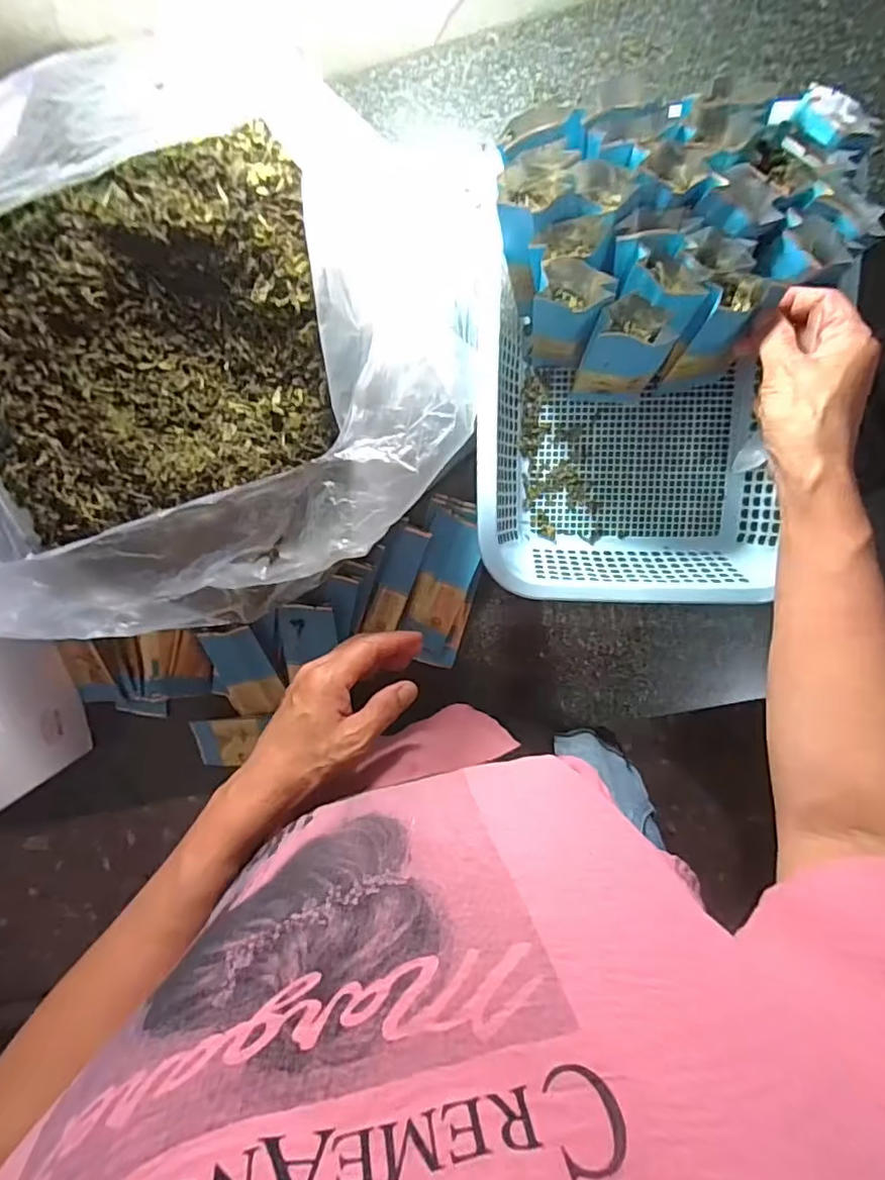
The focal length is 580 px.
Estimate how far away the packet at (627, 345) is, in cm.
44.7
